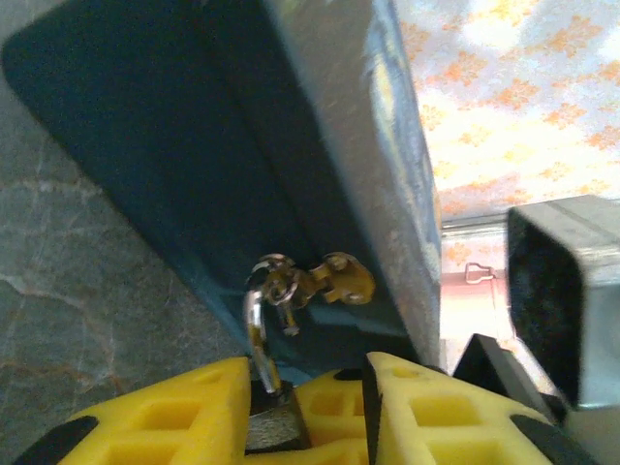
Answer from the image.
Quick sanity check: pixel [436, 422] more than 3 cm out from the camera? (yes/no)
Yes
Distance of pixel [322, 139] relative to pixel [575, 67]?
Around 58.6 cm
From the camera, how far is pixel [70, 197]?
Around 10.3 cm
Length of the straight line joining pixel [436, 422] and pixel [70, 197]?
Around 10.5 cm
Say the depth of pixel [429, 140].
Around 64.4 cm
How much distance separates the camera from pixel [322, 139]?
Around 7.7 cm
